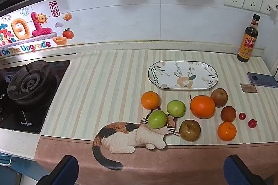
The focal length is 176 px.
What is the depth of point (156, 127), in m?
0.54
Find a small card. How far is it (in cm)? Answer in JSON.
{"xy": [249, 88], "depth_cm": 65.0}
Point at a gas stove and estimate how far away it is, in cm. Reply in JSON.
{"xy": [14, 92], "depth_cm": 61.8}
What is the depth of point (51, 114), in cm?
59.2
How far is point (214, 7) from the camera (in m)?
0.61
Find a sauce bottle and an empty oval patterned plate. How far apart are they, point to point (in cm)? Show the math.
Sauce bottle: at (248, 42), depth: about 66.1 cm
Empty oval patterned plate: at (183, 75), depth: about 68.3 cm
Gap in the image plane: about 34.3 cm
Depth gap = 68.3 - 66.1 = 2.2 cm
Distance = sqrt(gap in the image plane^2 + depth gap^2) = sqrt(34.3^2 + 2.2^2) = 34.4 cm
